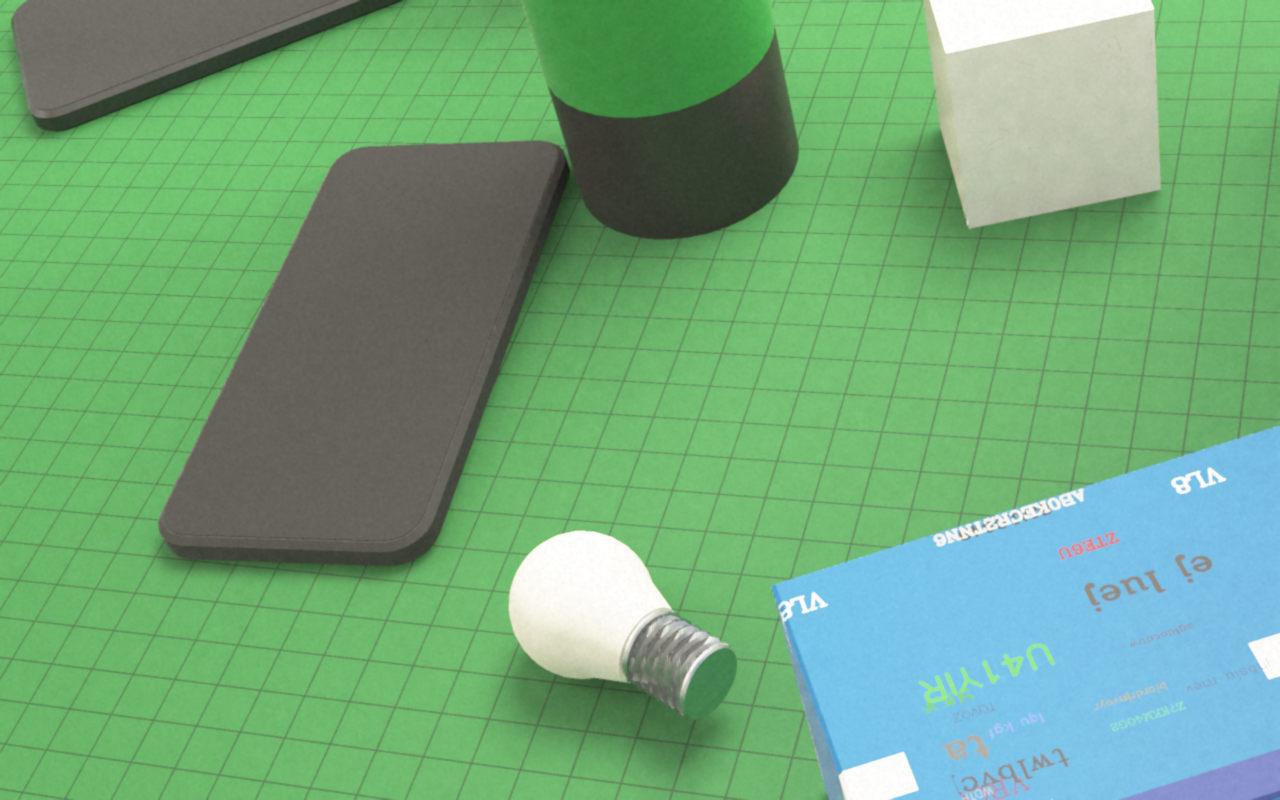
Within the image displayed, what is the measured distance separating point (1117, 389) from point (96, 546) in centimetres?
24.3

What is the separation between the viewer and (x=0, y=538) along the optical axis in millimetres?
482

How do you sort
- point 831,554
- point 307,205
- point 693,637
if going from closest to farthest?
point 693,637 < point 831,554 < point 307,205

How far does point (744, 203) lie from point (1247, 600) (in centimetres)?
21.9

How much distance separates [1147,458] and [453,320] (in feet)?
0.57

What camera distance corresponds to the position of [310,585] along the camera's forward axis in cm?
44.8

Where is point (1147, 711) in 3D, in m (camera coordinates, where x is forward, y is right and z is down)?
(0.302, 0.078, 0.048)

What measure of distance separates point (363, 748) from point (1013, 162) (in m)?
0.21

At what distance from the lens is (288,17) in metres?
0.61

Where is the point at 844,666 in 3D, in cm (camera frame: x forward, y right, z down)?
(32.0, 3.3, 4.3)

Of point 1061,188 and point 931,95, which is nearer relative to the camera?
point 1061,188

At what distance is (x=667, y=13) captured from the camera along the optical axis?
45.8cm

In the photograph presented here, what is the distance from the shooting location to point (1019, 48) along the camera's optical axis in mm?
448

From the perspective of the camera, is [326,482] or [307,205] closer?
[326,482]

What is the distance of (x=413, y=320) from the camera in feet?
1.62

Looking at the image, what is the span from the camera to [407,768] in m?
0.41

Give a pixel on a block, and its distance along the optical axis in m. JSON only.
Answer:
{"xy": [1045, 102], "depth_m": 0.459}

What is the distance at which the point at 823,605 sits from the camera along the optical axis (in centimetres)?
33.0

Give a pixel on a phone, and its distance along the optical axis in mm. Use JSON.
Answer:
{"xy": [370, 359], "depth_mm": 486}
